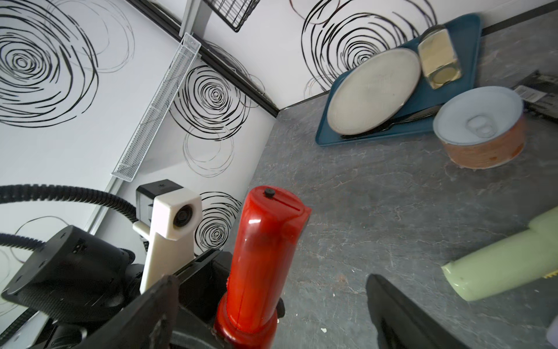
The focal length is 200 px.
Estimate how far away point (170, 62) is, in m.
0.66
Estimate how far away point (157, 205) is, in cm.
14.7
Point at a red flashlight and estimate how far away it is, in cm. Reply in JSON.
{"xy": [276, 215], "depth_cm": 9.9}
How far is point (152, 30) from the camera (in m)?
0.63
